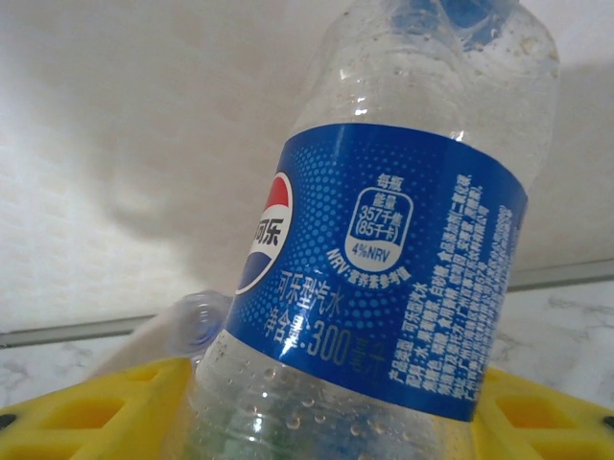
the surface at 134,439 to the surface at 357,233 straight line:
5.1 centimetres
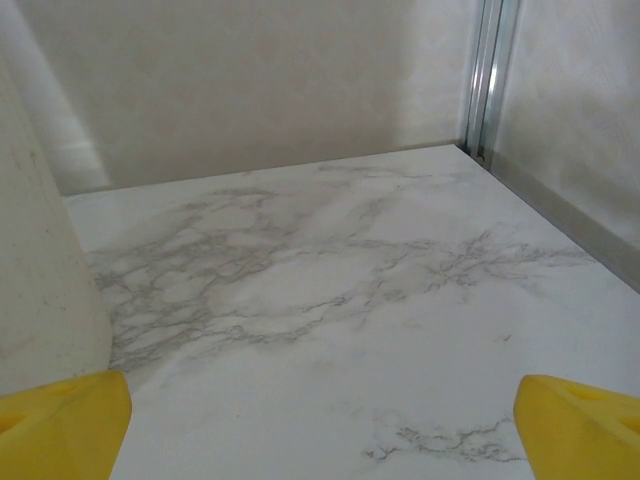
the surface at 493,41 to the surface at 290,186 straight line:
28.2 centimetres
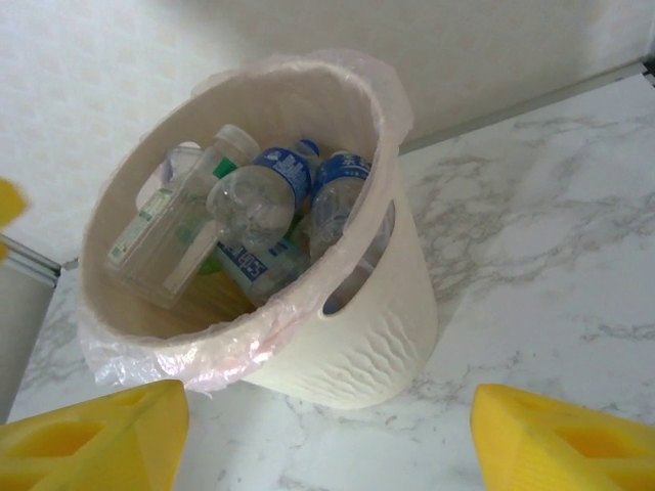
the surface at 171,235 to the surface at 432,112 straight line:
46.8 centimetres
